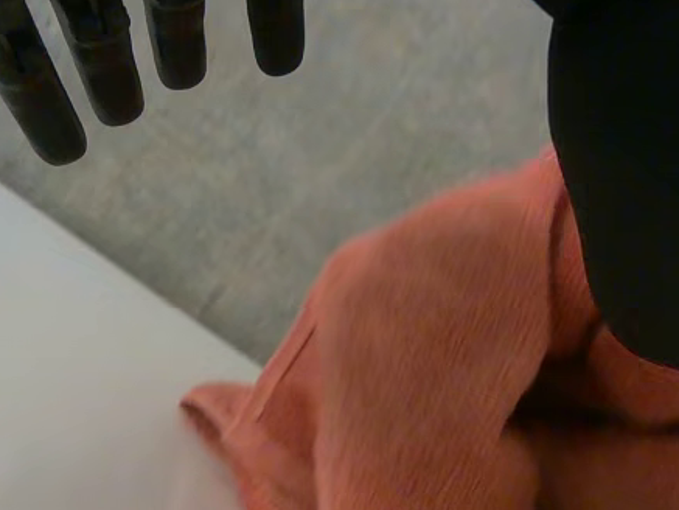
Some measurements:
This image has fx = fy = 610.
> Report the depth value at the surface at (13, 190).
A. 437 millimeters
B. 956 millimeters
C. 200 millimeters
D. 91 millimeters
A
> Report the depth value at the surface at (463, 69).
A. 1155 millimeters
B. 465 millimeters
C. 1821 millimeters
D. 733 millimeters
B
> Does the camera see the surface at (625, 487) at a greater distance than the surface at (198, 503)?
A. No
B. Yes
A
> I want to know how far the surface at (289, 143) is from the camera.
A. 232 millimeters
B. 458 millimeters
B
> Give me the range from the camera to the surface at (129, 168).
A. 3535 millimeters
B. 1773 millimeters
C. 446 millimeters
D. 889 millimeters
C
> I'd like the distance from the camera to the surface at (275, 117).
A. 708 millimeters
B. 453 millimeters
B
